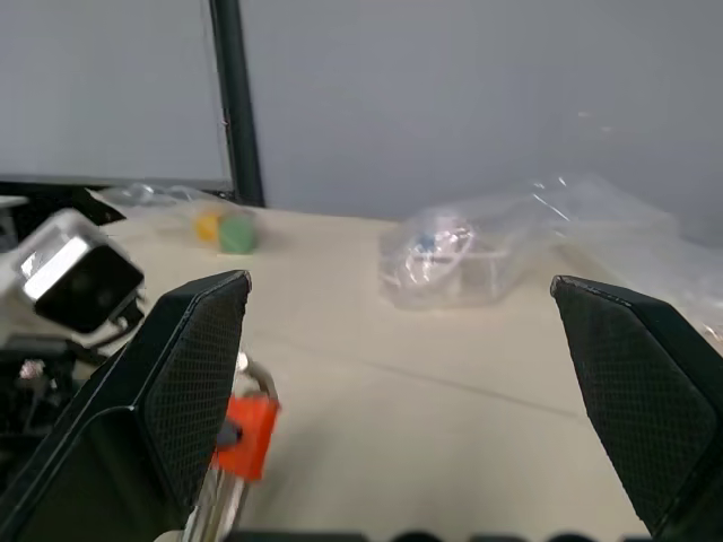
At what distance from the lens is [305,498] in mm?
236

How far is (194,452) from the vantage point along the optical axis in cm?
7.2

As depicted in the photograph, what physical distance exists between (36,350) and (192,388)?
4.82 inches

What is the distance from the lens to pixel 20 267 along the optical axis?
17.1cm

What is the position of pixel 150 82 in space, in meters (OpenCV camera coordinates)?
(-0.412, -0.379, 0.893)

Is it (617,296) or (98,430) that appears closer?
(98,430)

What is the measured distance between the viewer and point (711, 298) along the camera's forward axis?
370 mm

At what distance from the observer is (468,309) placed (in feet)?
1.439

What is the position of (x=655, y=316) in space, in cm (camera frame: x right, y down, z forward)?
(4.9, 0.8, 7.2)

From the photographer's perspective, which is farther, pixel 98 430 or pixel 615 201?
pixel 615 201

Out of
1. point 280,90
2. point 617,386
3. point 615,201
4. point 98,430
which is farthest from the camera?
point 280,90

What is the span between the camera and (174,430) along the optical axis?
0.065m

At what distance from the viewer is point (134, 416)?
5.7cm

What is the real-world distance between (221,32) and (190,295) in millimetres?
899

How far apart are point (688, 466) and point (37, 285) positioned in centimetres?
20.3

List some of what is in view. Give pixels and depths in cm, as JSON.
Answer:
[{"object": "holder", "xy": [244, 437], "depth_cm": 15.8}]

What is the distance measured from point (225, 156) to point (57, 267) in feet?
2.584

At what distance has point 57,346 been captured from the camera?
0.161 metres
